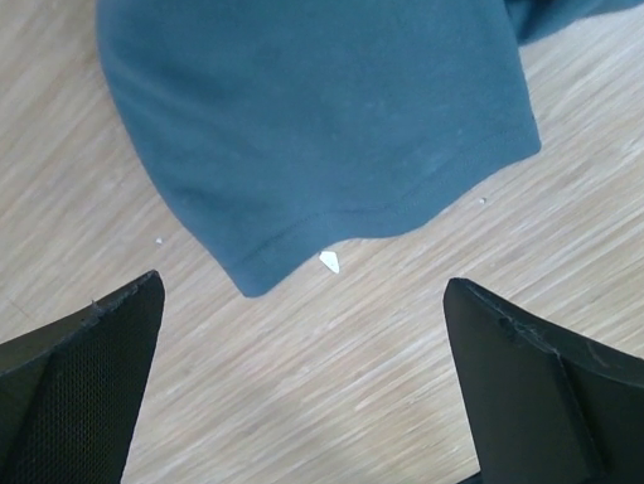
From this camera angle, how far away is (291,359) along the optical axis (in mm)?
327

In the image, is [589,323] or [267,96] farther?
[589,323]

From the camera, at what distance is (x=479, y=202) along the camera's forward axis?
0.273 meters

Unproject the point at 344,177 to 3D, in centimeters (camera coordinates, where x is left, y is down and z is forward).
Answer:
(-1.1, -3.1, 23.7)

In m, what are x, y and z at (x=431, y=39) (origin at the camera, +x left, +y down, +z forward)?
(-0.045, -0.084, 0.201)

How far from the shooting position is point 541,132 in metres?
0.254

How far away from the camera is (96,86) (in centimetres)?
23.8

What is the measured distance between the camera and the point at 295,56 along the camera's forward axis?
202mm

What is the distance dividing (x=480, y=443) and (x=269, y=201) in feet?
0.519

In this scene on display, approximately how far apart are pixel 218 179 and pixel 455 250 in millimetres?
141

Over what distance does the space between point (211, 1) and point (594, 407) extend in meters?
0.184

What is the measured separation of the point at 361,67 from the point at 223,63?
0.058m

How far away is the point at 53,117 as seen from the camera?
24.5cm

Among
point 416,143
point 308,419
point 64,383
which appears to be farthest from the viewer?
point 308,419

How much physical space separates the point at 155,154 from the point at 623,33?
0.753ft

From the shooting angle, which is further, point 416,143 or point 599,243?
point 599,243

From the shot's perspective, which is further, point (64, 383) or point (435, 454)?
point (435, 454)

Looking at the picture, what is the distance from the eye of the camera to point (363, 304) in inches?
12.04

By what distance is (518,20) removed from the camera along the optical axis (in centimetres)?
20.5

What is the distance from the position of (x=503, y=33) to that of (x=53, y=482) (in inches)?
8.19

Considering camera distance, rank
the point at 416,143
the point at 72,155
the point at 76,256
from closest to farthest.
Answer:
the point at 416,143 < the point at 72,155 < the point at 76,256

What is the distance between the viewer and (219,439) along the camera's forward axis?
363 mm

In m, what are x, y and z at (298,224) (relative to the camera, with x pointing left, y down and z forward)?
(0.013, -0.009, 0.260)
